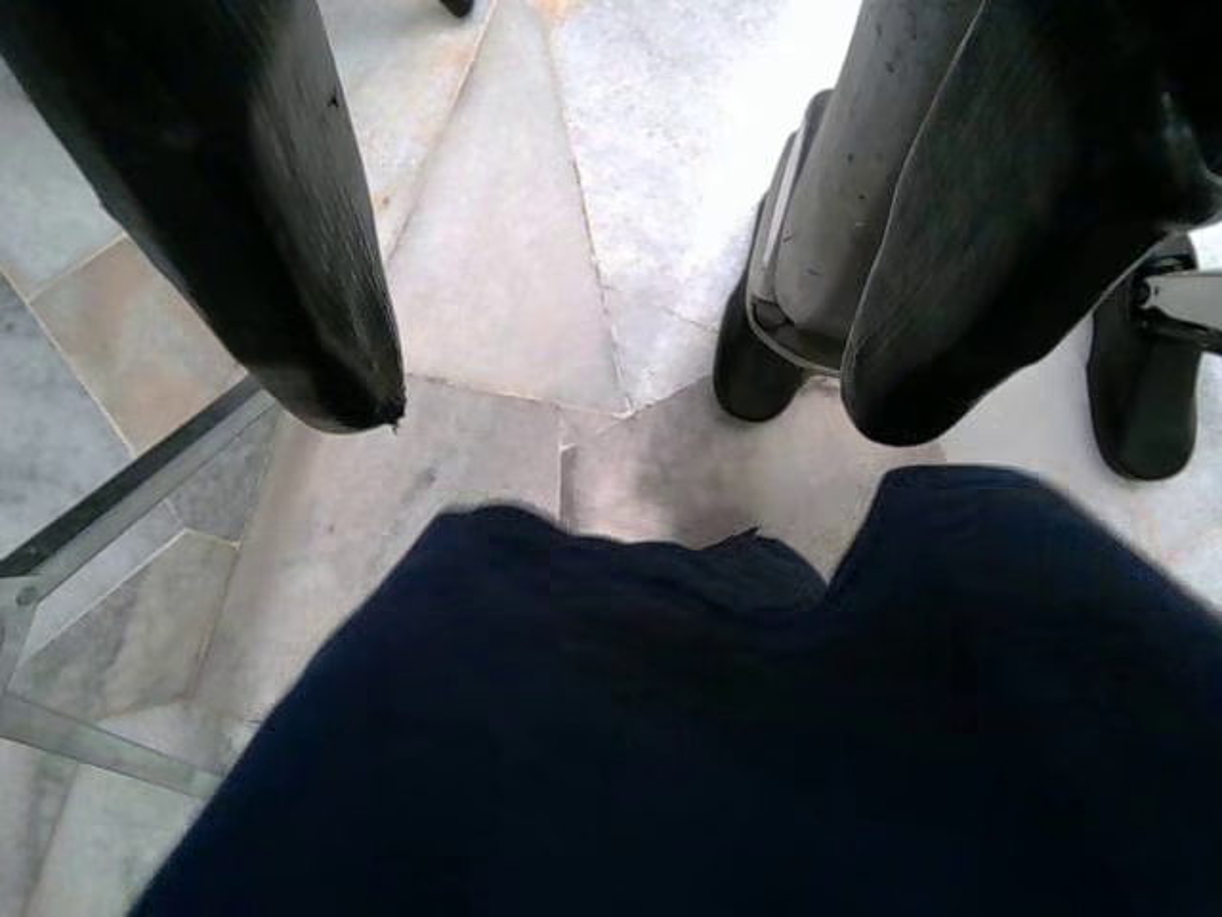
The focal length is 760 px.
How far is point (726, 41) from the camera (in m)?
0.604
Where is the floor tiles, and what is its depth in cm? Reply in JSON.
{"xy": [516, 247], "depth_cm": 60.8}
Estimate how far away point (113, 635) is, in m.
0.635
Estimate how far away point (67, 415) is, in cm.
64.1
